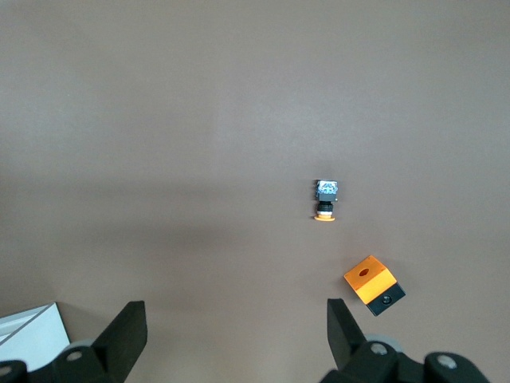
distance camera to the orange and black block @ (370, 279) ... 55.6 cm
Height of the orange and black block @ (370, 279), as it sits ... 7.5 cm
